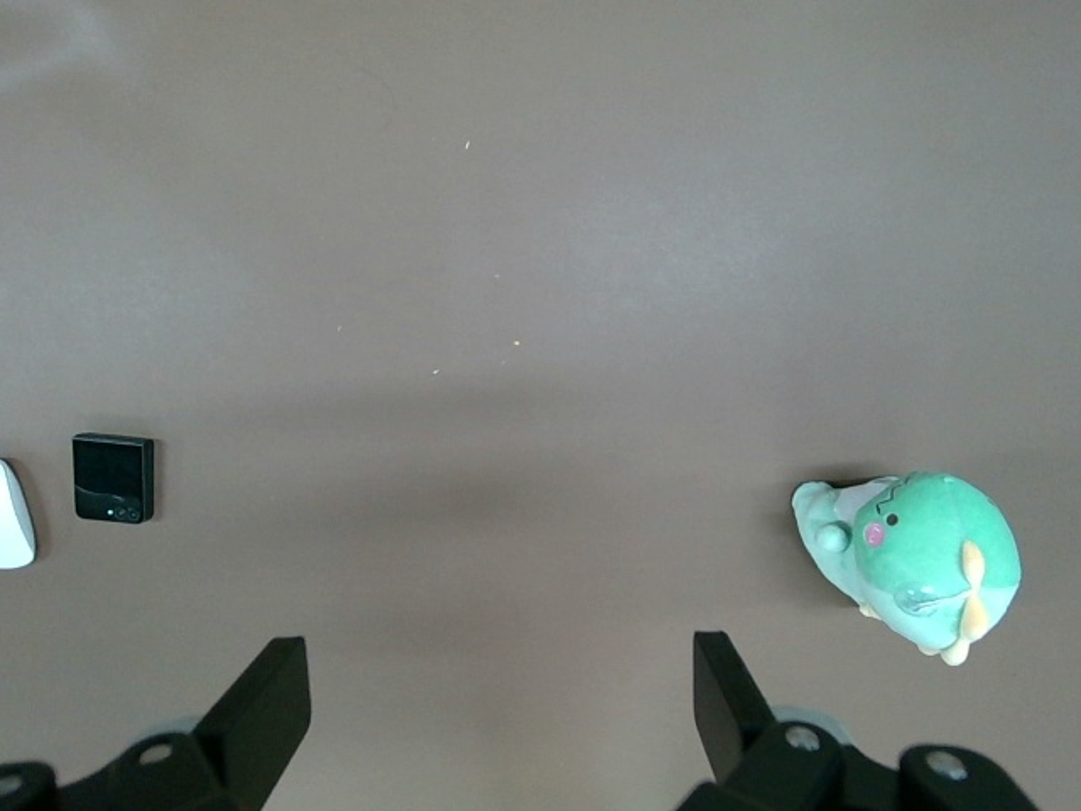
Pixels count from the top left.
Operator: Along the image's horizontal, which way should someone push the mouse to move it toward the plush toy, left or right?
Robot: Right.
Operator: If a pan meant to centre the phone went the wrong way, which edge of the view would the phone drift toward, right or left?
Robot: Left.
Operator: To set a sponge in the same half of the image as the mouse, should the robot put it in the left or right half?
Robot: Left.
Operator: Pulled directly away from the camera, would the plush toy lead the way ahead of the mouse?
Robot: No.
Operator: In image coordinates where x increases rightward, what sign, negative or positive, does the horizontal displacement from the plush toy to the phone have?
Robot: Negative.
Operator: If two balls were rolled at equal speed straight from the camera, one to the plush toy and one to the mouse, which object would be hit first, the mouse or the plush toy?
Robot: The plush toy.
